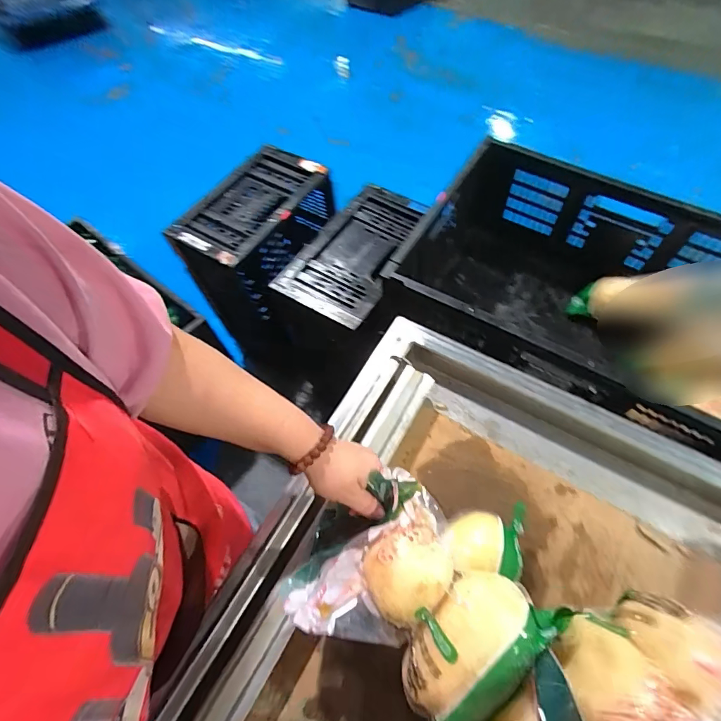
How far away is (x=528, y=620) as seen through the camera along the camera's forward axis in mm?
372

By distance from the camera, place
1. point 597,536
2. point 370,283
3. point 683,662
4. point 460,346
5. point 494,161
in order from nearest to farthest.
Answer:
1. point 683,662
2. point 597,536
3. point 460,346
4. point 494,161
5. point 370,283

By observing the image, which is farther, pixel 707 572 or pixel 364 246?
pixel 364 246

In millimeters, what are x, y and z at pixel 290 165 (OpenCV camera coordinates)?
(-194, -556, 1210)

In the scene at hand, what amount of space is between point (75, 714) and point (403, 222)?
1.009m

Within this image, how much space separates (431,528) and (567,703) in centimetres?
17.2

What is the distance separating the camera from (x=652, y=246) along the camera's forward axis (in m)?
0.756

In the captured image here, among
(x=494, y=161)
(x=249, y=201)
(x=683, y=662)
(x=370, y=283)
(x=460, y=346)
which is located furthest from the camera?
(x=249, y=201)

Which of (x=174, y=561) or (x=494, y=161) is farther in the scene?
(x=494, y=161)

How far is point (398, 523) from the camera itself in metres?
0.444

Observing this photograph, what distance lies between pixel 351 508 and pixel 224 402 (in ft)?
0.595

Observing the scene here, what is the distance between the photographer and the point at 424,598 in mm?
380

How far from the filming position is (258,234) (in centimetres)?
108.2

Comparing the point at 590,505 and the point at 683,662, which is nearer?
the point at 683,662

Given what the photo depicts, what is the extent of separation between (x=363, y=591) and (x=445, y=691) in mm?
106

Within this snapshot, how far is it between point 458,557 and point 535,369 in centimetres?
31.4

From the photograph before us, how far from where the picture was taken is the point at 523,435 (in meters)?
0.588

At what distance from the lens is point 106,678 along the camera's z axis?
236mm

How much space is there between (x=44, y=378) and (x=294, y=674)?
42.3 centimetres

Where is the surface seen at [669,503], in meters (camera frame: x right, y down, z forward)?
(0.408, 0.187, 0.527)

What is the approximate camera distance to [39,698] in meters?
0.204

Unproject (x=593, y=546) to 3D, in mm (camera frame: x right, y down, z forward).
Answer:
(291, 230, 508)

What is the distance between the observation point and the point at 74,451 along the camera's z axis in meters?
0.233
